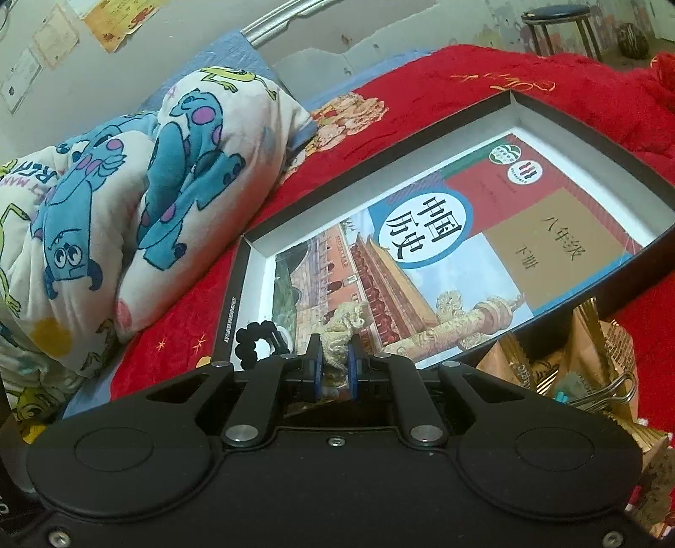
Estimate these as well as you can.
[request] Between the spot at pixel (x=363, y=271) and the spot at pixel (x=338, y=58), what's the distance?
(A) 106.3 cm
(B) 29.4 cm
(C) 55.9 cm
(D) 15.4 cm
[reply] A
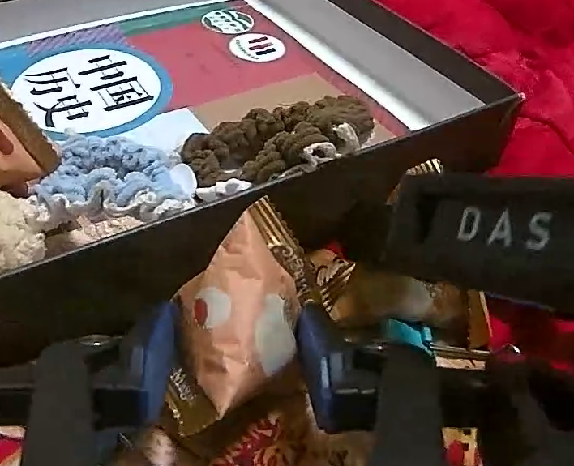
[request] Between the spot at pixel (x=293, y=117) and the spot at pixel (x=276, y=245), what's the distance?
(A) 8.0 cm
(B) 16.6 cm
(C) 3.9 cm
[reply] A
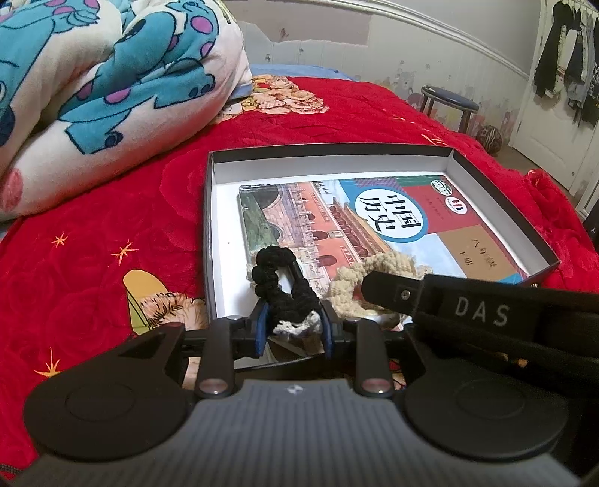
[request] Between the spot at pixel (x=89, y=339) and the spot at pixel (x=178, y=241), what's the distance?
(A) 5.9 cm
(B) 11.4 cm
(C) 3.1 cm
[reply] B
